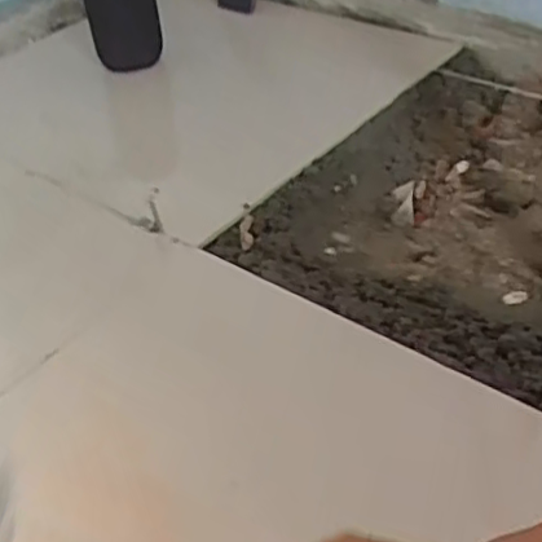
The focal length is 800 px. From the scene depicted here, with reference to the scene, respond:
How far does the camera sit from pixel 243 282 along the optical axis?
77.3 cm

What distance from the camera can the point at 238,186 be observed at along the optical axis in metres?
1.409

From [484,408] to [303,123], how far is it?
73.5cm

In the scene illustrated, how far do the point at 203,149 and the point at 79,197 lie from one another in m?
0.536

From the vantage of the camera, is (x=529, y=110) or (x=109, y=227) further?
(x=529, y=110)

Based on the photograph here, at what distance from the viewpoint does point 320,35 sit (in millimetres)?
1175

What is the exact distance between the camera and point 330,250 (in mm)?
875

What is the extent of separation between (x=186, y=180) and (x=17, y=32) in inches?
14.76

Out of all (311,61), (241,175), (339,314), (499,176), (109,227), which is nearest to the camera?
(339,314)

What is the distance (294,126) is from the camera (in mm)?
1305

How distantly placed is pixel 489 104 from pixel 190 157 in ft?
1.825

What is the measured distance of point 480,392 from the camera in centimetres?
65.5

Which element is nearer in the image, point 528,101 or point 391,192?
point 391,192

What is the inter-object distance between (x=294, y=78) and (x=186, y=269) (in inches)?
21.42

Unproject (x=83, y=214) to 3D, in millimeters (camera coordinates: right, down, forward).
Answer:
(-203, -62, 862)

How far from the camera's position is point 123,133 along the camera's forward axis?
1.180 m

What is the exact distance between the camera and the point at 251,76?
127.8 centimetres

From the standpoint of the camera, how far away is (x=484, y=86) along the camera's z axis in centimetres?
102.9

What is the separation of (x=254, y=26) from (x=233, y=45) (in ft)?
0.164

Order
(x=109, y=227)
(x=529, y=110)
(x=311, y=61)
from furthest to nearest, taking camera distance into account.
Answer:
(x=311, y=61)
(x=529, y=110)
(x=109, y=227)

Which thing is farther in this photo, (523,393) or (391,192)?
(391,192)

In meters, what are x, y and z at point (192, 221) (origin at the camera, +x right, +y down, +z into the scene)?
(-0.121, -0.075, 1.223)

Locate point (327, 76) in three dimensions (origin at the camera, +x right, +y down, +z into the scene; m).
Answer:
(0.086, -0.294, 1.213)
